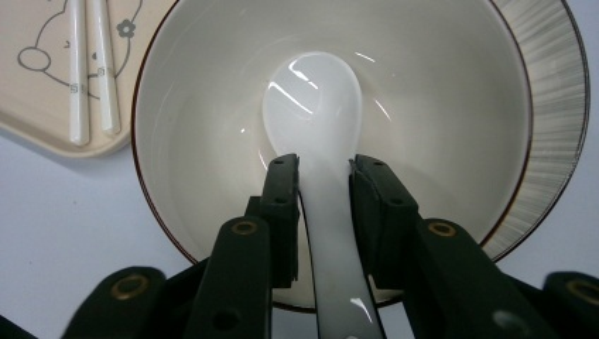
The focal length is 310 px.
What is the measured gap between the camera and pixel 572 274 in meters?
0.061

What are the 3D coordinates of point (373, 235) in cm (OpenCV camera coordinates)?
(2.0, 1.7, 8.0)

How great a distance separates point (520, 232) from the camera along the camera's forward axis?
11.7 centimetres

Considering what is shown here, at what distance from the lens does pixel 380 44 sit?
0.148 meters

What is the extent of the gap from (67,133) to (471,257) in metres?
0.203

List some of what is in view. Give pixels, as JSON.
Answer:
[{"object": "white bowl", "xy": [437, 78]}, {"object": "white ceramic spoon", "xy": [315, 99]}]

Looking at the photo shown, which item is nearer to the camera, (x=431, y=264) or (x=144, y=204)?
(x=431, y=264)

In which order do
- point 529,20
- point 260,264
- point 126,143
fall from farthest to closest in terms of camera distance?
1. point 126,143
2. point 529,20
3. point 260,264

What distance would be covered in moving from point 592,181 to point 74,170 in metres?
0.272

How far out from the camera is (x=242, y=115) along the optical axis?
0.508 ft

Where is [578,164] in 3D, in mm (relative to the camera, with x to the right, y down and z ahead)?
(140, -3, 152)

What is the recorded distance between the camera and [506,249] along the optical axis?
0.116m

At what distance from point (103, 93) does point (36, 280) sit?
0.108 meters

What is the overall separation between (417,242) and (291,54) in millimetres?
113

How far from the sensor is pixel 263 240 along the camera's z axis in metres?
0.068

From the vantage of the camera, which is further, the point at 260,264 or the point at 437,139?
the point at 437,139

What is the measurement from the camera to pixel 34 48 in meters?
0.182

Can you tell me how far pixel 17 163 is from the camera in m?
0.175
